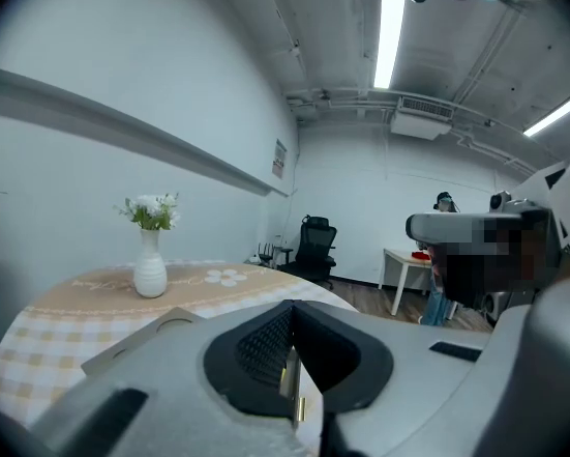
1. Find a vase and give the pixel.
(148, 266)
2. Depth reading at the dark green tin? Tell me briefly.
No dark green tin in view, so I can't say.
